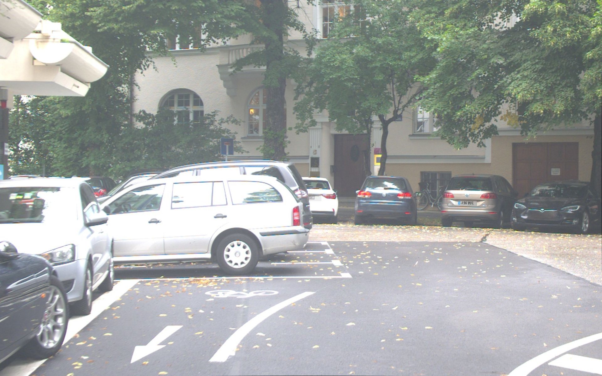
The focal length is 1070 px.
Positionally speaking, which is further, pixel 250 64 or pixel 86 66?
pixel 250 64

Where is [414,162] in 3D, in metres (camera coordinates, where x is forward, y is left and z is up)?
(41.57, -4.46, 0.83)

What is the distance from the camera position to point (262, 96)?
148ft

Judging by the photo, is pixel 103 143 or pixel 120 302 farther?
pixel 103 143

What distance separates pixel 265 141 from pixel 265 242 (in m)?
29.3

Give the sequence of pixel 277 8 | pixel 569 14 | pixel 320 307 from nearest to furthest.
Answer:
pixel 320 307 → pixel 569 14 → pixel 277 8

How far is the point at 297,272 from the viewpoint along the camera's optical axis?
1596 centimetres

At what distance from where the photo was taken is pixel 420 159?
4140cm

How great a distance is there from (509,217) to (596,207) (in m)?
2.77

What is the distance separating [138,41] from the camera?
35.1 meters

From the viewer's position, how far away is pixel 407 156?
41675 millimetres

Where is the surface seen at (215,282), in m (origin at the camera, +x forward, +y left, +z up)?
(14.49, 1.13, -1.32)

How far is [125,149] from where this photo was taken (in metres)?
39.0

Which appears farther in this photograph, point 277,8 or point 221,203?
point 277,8

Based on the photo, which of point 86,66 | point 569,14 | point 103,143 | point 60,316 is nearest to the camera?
point 60,316

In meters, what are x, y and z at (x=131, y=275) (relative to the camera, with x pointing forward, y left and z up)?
(15.73, 2.45, -1.33)

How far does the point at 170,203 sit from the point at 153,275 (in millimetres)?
1133

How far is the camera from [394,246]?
2116cm

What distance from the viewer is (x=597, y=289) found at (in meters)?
13.9

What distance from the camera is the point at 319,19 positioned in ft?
140

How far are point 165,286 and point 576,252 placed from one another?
854 cm

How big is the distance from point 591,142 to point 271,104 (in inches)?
530

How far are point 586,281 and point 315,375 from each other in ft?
26.7
